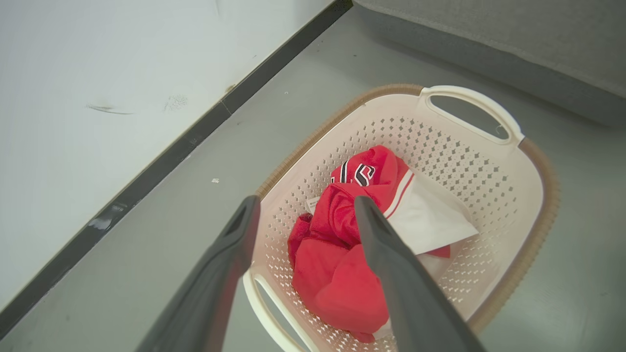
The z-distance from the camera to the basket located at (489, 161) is 25.8 centimetres.
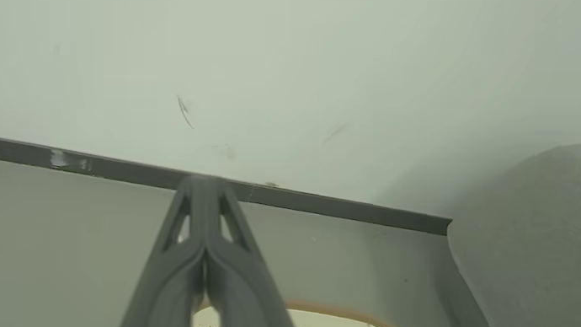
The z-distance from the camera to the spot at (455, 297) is 72.1 centimetres.
